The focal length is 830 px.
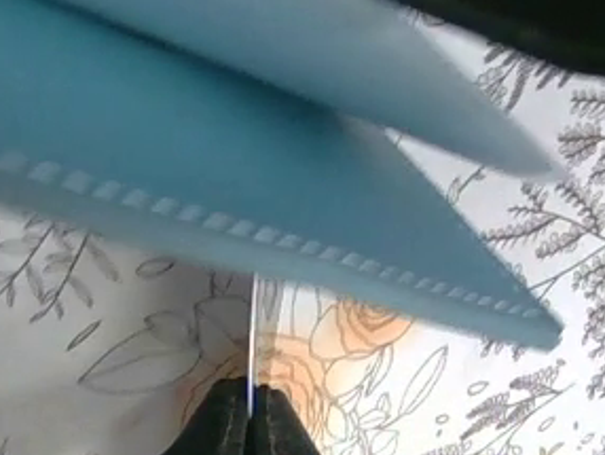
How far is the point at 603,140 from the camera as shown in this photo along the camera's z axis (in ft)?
0.725

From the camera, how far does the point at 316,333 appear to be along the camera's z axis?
187 millimetres

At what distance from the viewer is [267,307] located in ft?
0.581

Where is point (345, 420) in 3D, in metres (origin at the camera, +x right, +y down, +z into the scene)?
(0.011, 0.047, 0.200)

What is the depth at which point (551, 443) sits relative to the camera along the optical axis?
250 mm

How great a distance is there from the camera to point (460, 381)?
0.717 ft

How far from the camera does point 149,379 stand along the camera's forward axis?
16.6cm

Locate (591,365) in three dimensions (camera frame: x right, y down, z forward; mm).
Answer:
(86, 41, 248)

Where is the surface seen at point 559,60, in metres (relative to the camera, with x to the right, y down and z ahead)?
(0.025, -0.016, 0.082)

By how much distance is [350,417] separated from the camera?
0.658 feet

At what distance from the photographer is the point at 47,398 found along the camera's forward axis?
0.508 feet

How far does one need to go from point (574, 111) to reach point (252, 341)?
10.1cm

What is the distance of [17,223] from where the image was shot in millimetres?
143
